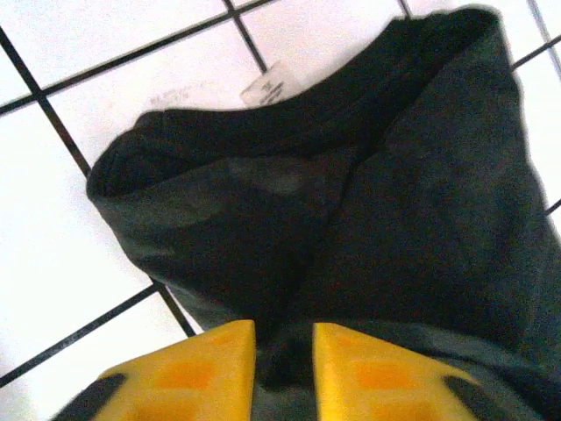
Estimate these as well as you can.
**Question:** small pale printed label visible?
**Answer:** yes

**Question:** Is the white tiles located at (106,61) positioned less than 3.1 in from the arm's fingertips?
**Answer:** no

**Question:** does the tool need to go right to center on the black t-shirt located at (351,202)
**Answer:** yes

